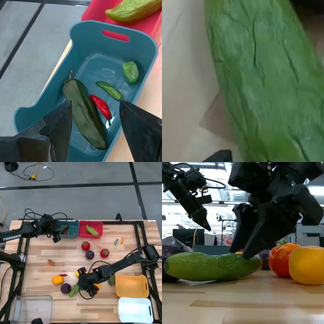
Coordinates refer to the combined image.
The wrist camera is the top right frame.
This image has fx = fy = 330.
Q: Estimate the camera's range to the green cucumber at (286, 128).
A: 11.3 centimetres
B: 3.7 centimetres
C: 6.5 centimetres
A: A
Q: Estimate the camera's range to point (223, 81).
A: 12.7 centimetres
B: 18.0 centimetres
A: A
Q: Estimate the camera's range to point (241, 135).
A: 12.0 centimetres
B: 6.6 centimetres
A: A
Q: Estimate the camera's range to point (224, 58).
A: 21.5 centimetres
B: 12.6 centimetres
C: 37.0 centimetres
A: B
